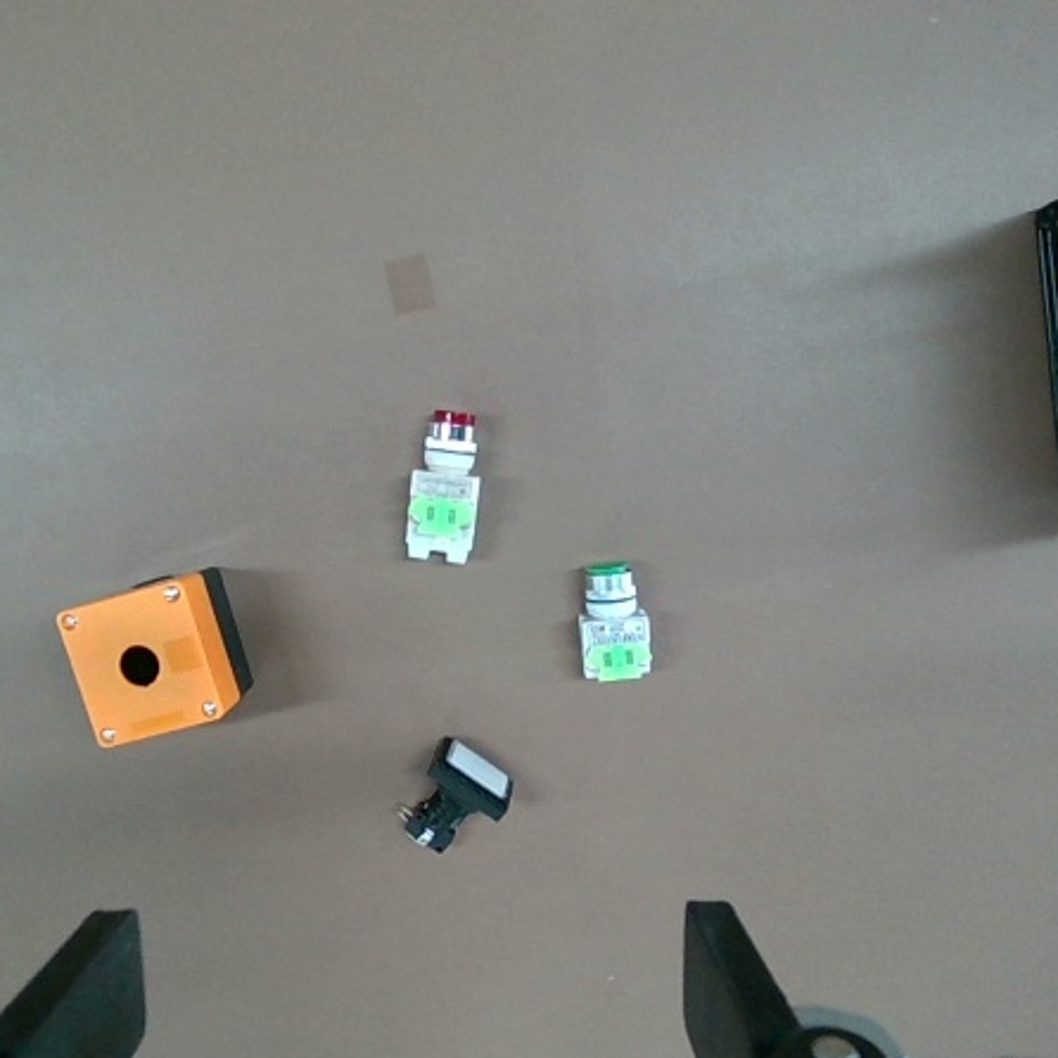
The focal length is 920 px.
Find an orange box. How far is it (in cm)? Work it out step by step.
Location: (155, 651)
Opposite edges: (77, 683), (239, 634)
Apparent size = √((239 − 77)² + (683 − 634)²) = 169 px
True size ≈ 8.9 cm
Distance from the camera = focal length × true size / apparent size = 920 × 8.9 / 169 = 48.4 cm
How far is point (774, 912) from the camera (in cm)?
56.2
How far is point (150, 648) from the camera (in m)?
0.482
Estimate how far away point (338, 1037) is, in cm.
58.3
